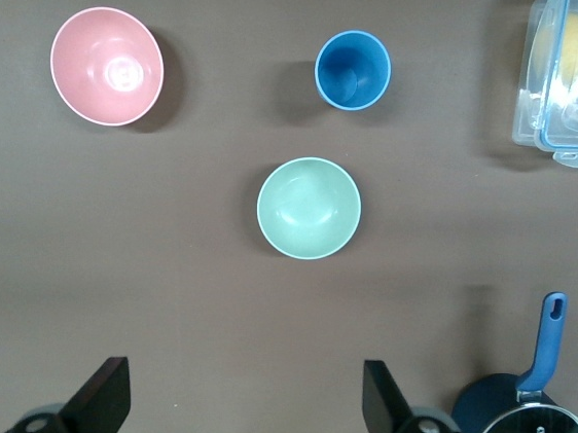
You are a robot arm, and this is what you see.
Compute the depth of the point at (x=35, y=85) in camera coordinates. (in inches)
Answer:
20.6 inches
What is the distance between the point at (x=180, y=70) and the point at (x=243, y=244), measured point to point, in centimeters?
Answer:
25.3 centimeters
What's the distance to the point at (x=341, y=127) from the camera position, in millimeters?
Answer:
553 millimeters
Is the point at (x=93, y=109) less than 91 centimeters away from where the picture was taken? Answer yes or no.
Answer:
yes
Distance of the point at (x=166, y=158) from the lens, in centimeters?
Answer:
55.0 centimeters
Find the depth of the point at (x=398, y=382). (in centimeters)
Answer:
63.7 centimeters
